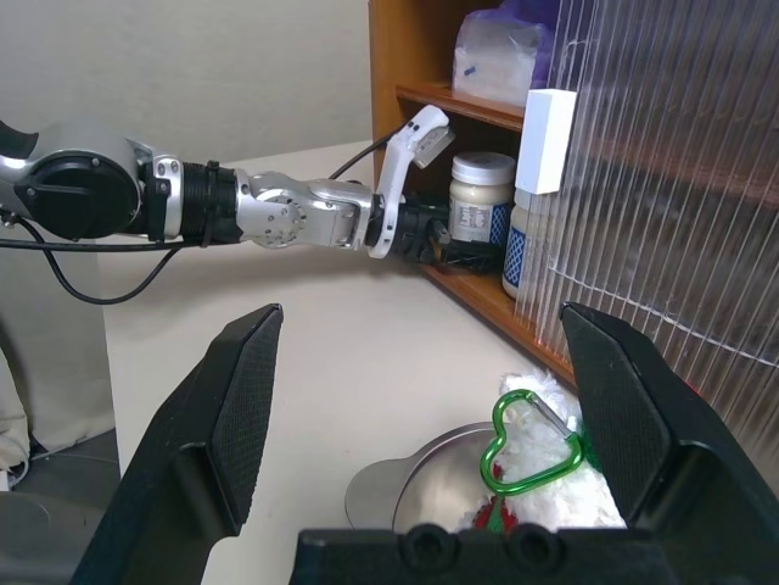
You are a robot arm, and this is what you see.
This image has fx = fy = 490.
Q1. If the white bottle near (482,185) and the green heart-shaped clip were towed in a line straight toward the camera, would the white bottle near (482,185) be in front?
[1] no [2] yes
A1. 1

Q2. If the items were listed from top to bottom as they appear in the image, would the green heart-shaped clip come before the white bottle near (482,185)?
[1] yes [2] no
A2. 2

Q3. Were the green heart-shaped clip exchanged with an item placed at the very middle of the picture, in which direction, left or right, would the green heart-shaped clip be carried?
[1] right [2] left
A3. 2

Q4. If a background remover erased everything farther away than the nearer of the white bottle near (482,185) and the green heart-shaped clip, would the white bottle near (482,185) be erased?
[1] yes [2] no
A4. 1

